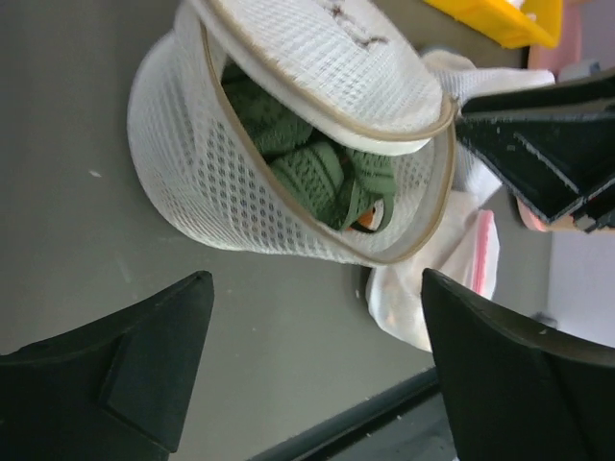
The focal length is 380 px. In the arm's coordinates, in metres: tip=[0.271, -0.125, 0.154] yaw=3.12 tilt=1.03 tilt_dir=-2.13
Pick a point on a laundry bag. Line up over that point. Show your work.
Laundry bag: at (330, 58)
Spot straight below the gripper: (187, 253)
Error right in the image ≈ 0.009 m
Error up in the image ≈ 0.089 m
Image right, in the arm's axes = (cos(yaw), sin(yaw)) = (cos(3.12), sin(3.12)) = (-1.000, 0.022)
Image up, in the arm's axes = (-sin(yaw), cos(yaw)) = (-0.022, -1.000)
Move = error right · image right + error up · image up = 0.009 · (-1.000, 0.022) + 0.089 · (-0.022, -1.000) = (-0.011, -0.089) m
Goal = tip + move = (0.271, -0.125) + (-0.011, -0.089) = (0.260, -0.214) m
Distance to move = √((-0.011)² + (-0.089)²) = 0.090 m
Already lined up (within 0.02 m)? 0.090 ≥ 0.02, so no
